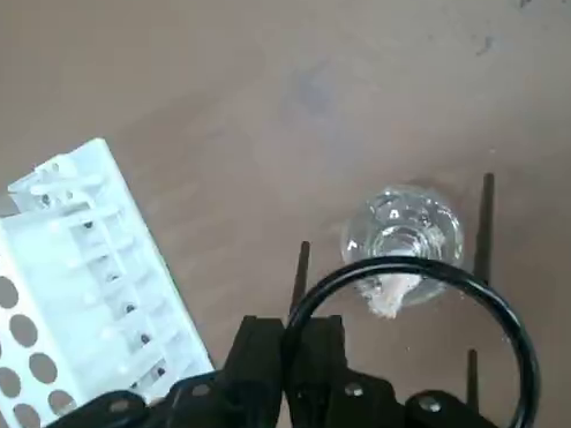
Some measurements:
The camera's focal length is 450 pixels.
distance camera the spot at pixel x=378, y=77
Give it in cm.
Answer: The depth is 30.5 cm.
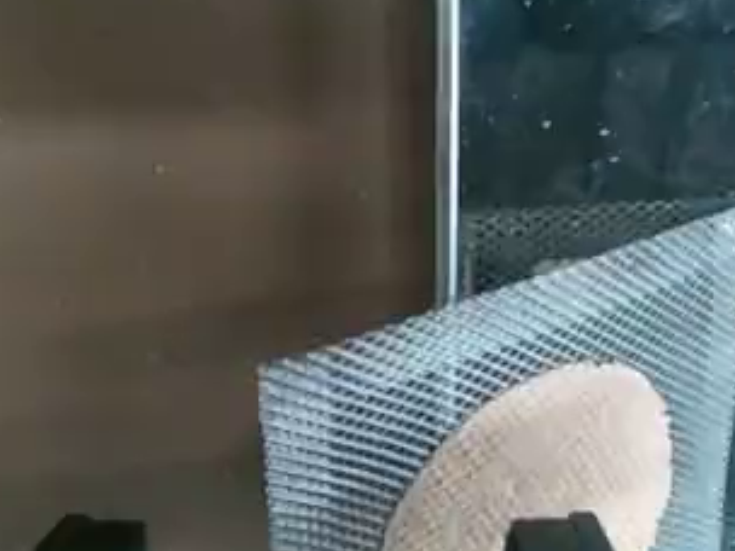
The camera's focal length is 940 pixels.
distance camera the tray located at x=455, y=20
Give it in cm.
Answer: The depth is 16.7 cm.
